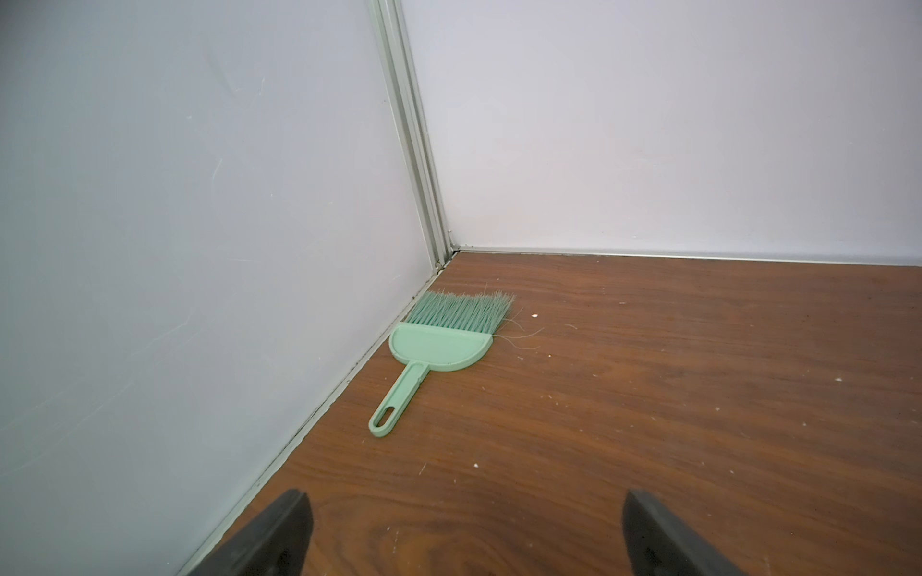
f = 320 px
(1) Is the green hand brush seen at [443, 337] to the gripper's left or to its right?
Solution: left
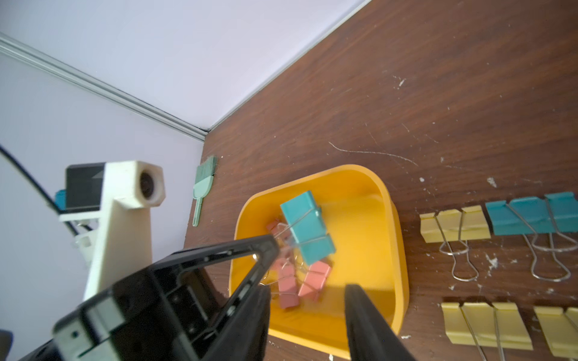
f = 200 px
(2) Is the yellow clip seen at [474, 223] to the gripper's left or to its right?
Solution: right
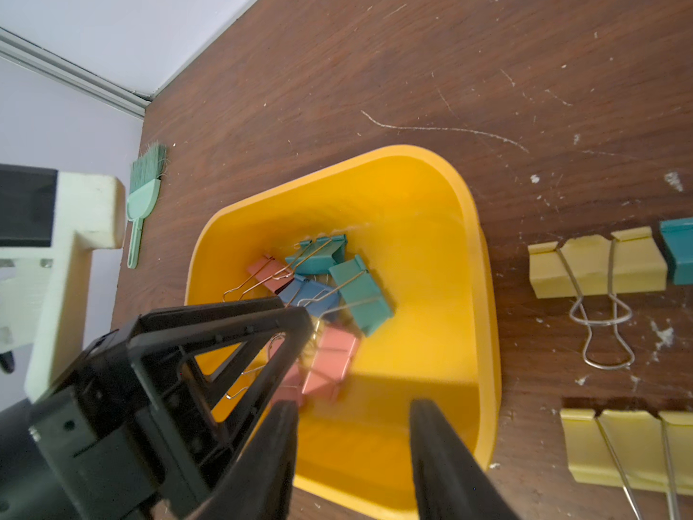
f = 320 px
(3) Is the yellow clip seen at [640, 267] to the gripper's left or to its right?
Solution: right
